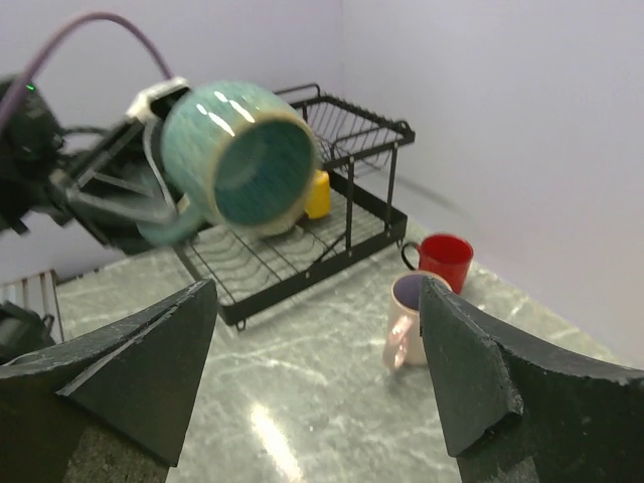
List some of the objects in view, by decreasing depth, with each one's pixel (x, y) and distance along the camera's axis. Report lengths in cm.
black metal dish rack: [252, 277], 74.5 cm
red mug: [449, 257], 71.5 cm
pink mug: [404, 344], 54.6 cm

